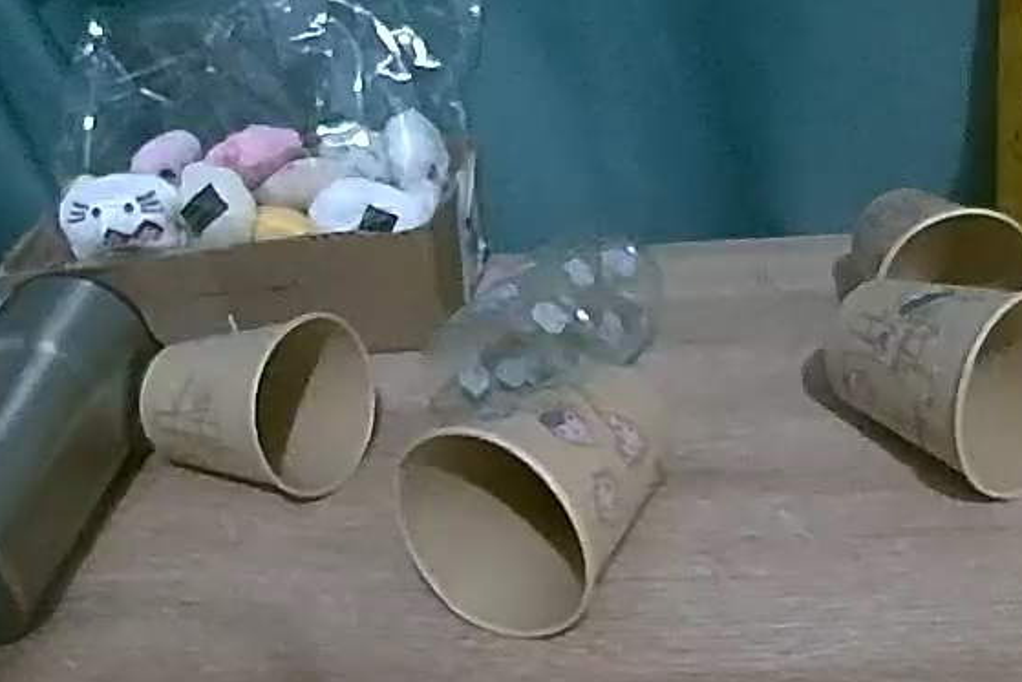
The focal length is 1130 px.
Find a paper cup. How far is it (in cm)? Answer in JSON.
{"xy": [580, 483], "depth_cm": 33.4}
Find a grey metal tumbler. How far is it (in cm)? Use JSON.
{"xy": [22, 450], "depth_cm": 37.3}
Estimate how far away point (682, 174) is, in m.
0.614
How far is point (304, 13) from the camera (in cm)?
51.7
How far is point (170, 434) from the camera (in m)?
0.433
